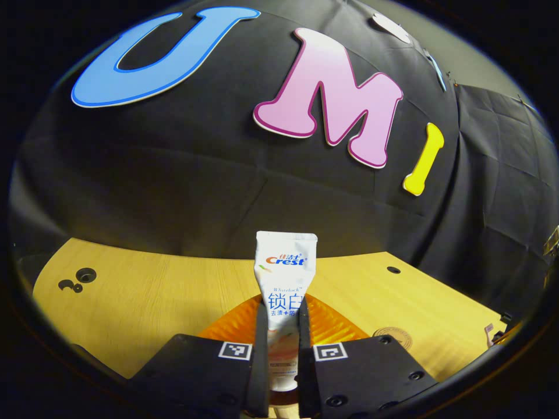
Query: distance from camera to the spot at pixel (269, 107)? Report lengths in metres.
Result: 0.255 metres.
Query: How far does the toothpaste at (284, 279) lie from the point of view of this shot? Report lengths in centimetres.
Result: 12.1 centimetres.
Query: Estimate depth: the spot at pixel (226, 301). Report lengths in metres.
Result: 0.264 metres.
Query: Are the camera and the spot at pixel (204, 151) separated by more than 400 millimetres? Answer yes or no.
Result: No.
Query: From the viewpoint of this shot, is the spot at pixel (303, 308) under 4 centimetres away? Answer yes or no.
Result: No.
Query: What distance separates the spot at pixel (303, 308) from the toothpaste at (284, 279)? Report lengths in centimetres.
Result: 2.7 centimetres.
